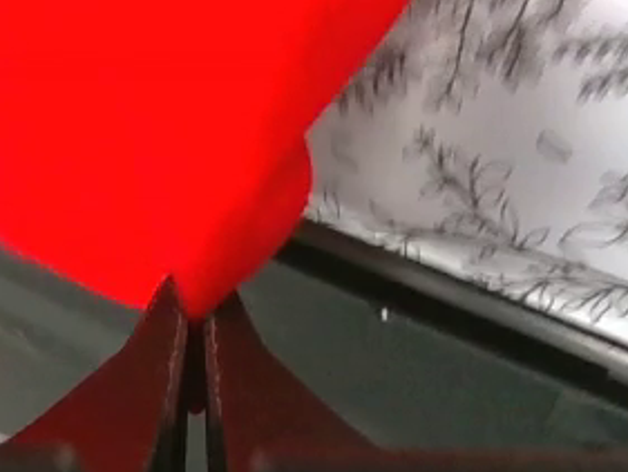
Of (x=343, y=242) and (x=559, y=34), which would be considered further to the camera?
(x=343, y=242)

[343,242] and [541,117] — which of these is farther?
[343,242]

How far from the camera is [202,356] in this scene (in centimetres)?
10.9

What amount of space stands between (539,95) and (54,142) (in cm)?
9.6

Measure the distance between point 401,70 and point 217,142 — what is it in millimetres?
37

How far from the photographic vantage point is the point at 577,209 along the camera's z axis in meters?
0.153

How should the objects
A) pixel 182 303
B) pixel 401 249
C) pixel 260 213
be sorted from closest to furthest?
pixel 182 303 → pixel 260 213 → pixel 401 249

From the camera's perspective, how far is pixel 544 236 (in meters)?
0.158

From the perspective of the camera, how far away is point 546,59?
140 millimetres

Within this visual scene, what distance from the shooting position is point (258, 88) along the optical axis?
0.520 feet

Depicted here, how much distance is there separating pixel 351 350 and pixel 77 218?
0.215ft

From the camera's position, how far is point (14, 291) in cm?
23.4

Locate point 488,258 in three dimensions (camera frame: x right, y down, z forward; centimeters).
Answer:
(3.1, 0.4, 16.6)

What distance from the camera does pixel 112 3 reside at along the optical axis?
0.162m

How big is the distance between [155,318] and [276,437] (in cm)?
4.3

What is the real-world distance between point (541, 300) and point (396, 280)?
0.028m

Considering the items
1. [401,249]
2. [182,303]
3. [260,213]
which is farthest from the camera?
[401,249]

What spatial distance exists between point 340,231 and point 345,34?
43mm

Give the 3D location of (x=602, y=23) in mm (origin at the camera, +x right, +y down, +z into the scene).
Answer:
(42, -31, 133)

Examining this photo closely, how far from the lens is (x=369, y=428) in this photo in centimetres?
20.7

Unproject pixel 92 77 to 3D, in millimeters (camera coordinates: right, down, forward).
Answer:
(-44, -32, 172)

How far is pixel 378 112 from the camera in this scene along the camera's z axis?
6.17 inches

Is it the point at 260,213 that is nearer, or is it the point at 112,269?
the point at 260,213
